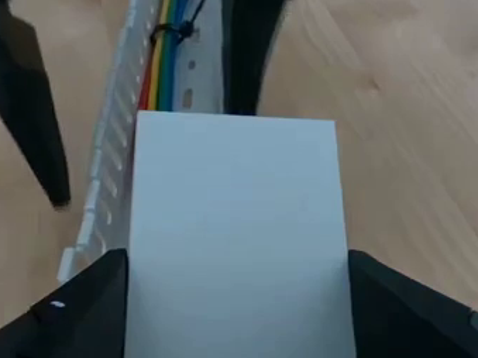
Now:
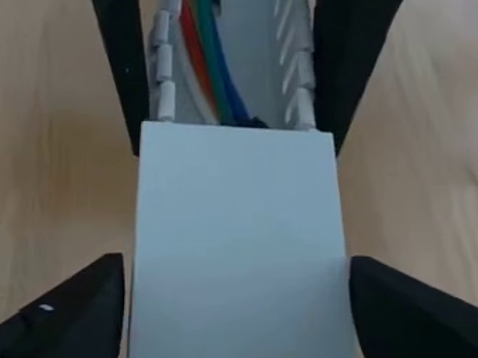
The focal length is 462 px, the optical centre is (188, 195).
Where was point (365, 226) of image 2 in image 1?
[293, 80]
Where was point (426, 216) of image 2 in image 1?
[340, 61]
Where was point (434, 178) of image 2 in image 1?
[344, 33]
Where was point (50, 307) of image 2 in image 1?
on the gripper
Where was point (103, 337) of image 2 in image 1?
on the gripper
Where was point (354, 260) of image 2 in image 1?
on the gripper
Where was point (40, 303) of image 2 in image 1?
on the gripper
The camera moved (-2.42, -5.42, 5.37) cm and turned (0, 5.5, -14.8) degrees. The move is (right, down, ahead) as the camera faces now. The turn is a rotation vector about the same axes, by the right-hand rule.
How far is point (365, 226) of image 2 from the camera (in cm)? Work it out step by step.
In image 1: (293, 80)
Lens distortion: small
Without the rotation = (293, 80) rotated by (0, -5.5, 14.8) degrees = (273, 107)
Shift in y = 107 - 226 = -119 px
Pixels from centre = 107 - 195 = -88 px
Depth = (focal length · move down - pixels from centre · move ahead) / shift = (462 · (-5.42) - (-88) · 5.37) / (-119) = (-2504.04 - (-472.56)) / (-119) = -2031.48 / (-119) = 17.1 cm
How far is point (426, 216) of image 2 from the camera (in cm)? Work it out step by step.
In image 1: (340, 61)
Lens distortion: small
Without the rotation = (340, 61) rotated by (0, -5.5, 14.8) degrees = (321, 101)
Shift in y = 101 - 216 = -115 px
Pixels from centre = 101 - 195 = -94 px
Depth = (focal length · move down - pixels from centre · move ahead) / shift = (462 · (-5.42) - (-94) · 5.37) / (-115) = (-2504.04 - (-504.78)) / (-115) = -1999.26 / (-115) = 17.4 cm
